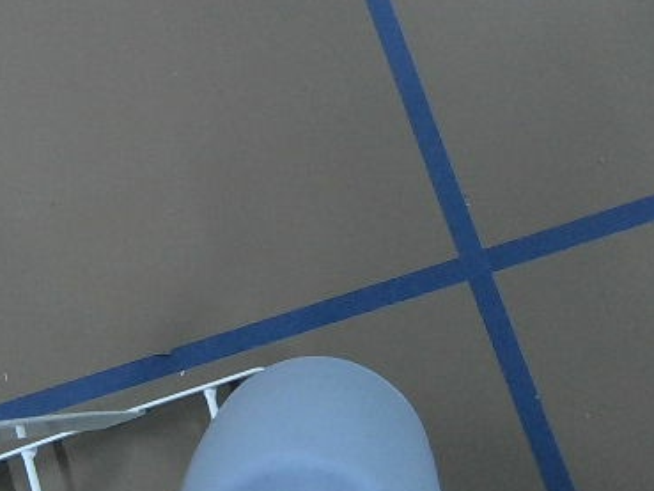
estimated depth of the spot at pixel column 374, row 327 ... 34.2 cm
the spot at pixel column 511, row 415 distance from lens ... 33.4 cm
range to the spot at pixel column 594, row 46 ... 35.9 cm
